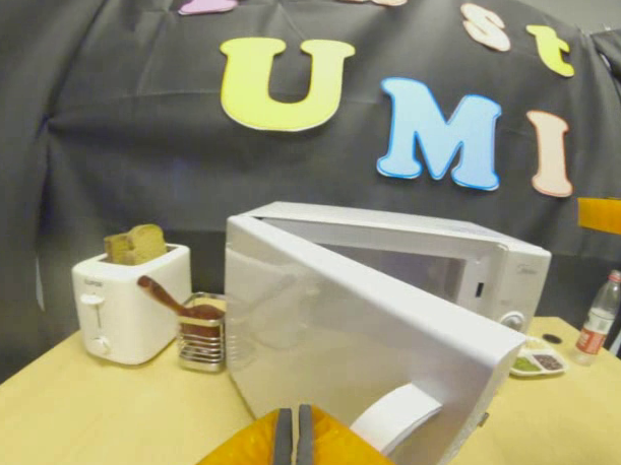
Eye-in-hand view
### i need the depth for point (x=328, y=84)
76.0 centimetres

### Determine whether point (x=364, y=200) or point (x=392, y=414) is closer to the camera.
point (x=392, y=414)

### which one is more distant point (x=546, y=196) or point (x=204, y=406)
point (x=546, y=196)

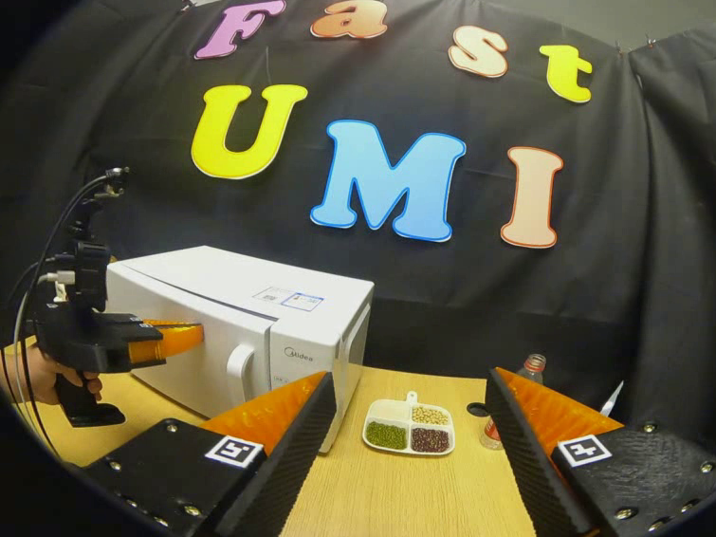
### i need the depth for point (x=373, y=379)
64.1 centimetres

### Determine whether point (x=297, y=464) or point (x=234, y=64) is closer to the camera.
point (x=297, y=464)

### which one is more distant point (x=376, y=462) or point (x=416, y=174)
point (x=416, y=174)

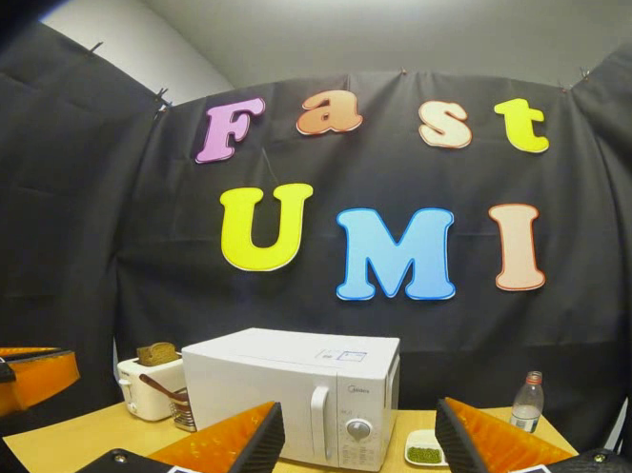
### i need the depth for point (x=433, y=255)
82.1 centimetres

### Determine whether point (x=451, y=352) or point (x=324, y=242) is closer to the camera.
point (x=451, y=352)

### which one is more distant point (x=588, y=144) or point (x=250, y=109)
point (x=250, y=109)

